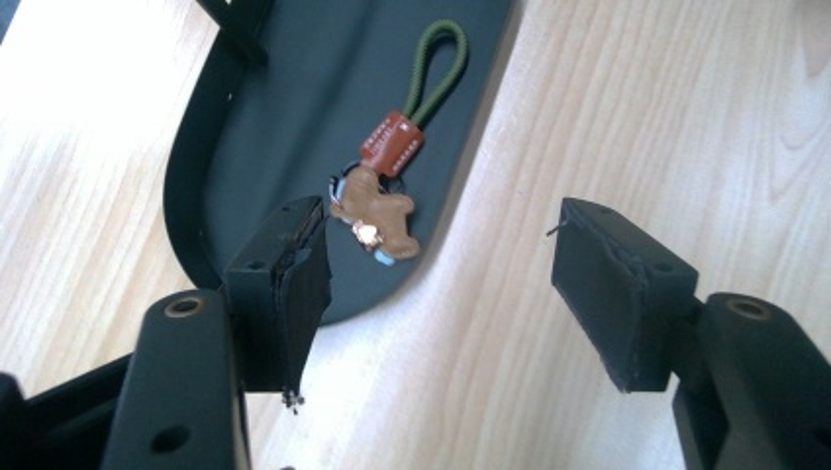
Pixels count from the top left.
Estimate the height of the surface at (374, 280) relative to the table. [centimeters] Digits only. 0.0
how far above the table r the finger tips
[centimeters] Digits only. 13.6
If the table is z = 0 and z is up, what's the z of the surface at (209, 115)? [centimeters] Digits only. 1.6
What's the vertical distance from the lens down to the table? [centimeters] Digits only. 24.3
